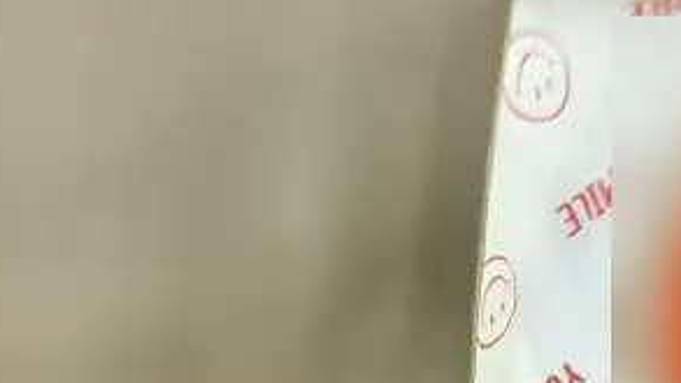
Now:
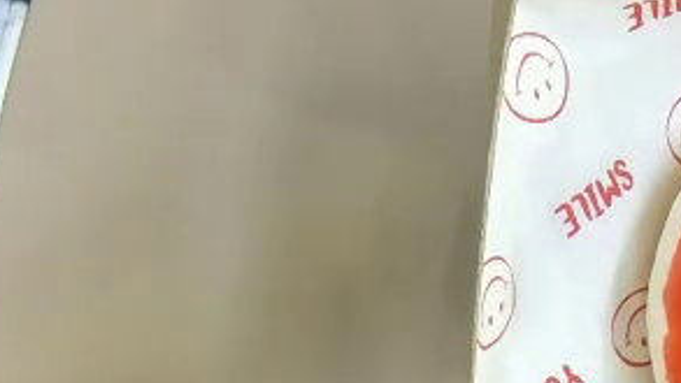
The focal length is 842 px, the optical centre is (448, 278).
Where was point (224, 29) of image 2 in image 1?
out of view
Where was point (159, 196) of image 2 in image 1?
[61, 180]
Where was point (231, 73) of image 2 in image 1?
[134, 28]
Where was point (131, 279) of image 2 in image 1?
[37, 280]
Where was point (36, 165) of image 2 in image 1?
out of view
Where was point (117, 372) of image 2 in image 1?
out of view
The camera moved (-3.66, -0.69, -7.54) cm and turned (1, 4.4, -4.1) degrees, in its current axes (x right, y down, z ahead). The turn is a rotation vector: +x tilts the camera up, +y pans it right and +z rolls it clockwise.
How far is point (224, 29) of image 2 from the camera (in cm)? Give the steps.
In image 1: out of view, so can't triangulate
Estimated depth ≈ 35.9 cm
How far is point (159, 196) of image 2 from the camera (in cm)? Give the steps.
In image 1: (61, 180)
Lens distortion: too large to triangulate
Estimated depth ≈ 35.6 cm
